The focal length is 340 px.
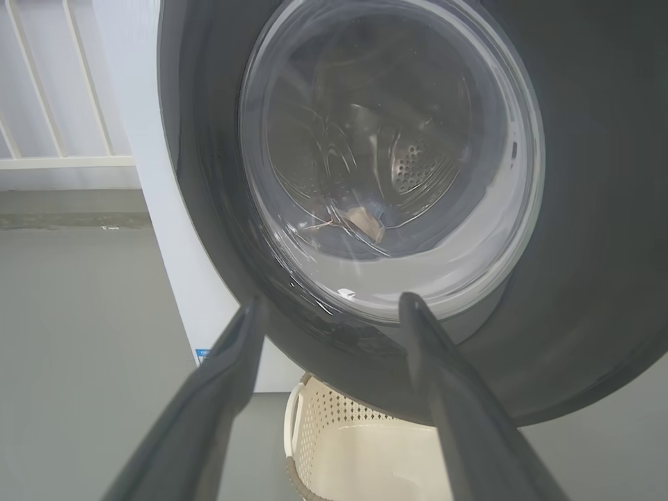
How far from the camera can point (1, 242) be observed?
120.3 cm

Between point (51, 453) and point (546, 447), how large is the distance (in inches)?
33.33

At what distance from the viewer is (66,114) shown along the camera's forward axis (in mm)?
1118

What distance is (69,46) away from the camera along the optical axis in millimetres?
1019

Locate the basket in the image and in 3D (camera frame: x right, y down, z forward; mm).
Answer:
[342,431], at (16, 324, 587)

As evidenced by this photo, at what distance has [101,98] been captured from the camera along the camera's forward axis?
3.575 feet

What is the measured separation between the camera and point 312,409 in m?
0.538

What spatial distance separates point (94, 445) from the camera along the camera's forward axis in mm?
563

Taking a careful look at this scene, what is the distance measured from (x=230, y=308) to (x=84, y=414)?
384 millimetres

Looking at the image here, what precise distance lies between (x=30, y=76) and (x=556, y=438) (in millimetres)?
1678

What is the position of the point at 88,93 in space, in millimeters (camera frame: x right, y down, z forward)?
(-776, -497, 1086)

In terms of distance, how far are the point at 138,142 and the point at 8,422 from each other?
60.0cm

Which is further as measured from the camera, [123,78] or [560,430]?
[560,430]

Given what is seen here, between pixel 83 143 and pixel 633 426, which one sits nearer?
pixel 633 426

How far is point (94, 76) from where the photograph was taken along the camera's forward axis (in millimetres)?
1055

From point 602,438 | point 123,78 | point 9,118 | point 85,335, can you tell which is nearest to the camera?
point 123,78

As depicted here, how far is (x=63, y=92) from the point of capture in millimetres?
1085

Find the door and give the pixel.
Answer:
(628, 208)

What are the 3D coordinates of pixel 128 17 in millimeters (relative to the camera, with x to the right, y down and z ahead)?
(-214, -244, 360)
